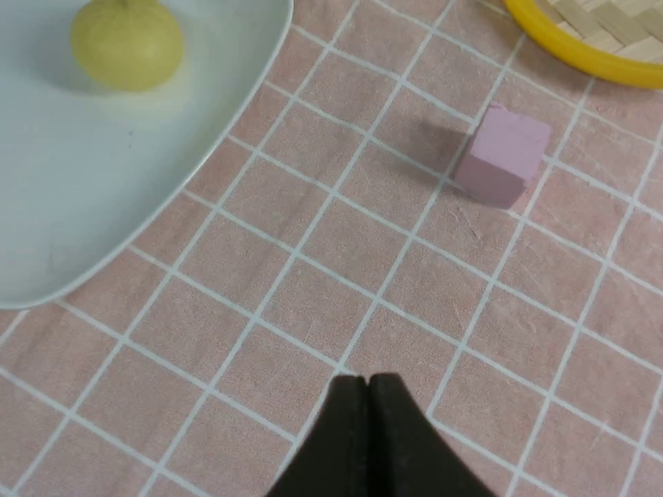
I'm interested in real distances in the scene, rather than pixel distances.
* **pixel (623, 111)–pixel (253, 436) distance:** 11.0 inches
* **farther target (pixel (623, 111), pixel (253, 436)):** Pixel (623, 111)
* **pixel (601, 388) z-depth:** 12.3 inches
